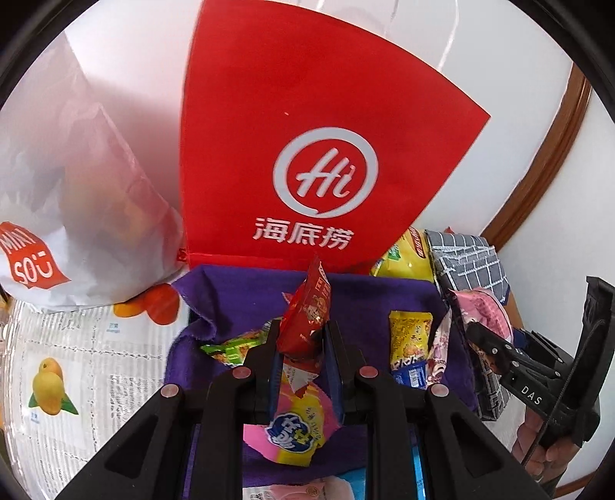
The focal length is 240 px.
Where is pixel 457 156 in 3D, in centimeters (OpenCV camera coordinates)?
(13.9, -10.0, 16.2)

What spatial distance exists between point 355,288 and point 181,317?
0.207 metres

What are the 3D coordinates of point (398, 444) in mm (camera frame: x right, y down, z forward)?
(23, 44, 42)

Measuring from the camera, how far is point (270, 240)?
0.223 metres

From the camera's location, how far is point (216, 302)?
23.5 centimetres

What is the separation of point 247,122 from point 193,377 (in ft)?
0.636

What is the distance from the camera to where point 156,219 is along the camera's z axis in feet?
0.644

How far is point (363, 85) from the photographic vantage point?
0.379 ft

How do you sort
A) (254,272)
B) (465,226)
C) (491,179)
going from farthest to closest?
(465,226) → (491,179) → (254,272)

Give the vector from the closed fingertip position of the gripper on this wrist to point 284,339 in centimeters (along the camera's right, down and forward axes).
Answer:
(-0.8, -0.4, -3.3)

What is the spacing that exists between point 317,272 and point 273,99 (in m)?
0.110

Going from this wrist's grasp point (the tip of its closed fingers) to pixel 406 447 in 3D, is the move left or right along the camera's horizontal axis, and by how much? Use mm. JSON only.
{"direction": "right", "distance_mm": 25}

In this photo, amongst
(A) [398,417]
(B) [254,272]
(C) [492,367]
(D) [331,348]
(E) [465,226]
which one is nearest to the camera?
(A) [398,417]

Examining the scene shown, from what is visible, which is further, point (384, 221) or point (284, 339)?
point (384, 221)

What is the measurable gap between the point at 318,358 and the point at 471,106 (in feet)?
0.710

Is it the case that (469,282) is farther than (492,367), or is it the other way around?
(469,282)

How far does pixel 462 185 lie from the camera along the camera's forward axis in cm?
37.0

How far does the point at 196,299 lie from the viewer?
0.203 metres

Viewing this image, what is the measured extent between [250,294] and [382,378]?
0.656 feet

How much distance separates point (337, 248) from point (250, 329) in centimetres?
12.4

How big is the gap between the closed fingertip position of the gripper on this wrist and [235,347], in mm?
78

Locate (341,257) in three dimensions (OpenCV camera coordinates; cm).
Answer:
(4.2, -1.1, 25.8)

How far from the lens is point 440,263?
322 mm

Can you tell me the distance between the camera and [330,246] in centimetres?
24.1

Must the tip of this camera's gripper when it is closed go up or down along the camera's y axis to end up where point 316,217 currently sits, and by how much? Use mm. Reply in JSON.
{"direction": "up", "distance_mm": 79}

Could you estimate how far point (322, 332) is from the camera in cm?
10.8
